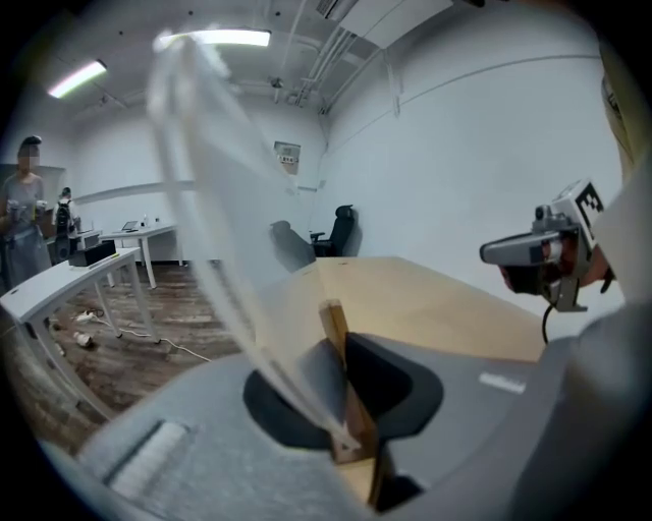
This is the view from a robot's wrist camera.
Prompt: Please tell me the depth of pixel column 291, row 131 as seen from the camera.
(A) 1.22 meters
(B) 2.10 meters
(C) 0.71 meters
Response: B

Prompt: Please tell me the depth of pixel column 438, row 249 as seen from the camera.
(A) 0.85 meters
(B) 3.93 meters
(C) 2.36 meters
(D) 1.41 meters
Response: A

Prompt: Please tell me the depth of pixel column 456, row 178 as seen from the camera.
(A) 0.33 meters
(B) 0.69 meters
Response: B

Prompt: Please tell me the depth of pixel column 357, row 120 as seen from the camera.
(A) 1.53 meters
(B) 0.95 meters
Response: A

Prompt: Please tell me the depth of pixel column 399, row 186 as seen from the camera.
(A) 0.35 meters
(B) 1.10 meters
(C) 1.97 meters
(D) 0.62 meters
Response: B

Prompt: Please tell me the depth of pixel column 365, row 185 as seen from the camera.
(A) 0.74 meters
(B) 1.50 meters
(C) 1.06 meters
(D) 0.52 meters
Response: B

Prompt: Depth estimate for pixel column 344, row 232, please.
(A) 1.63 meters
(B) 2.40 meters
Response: A

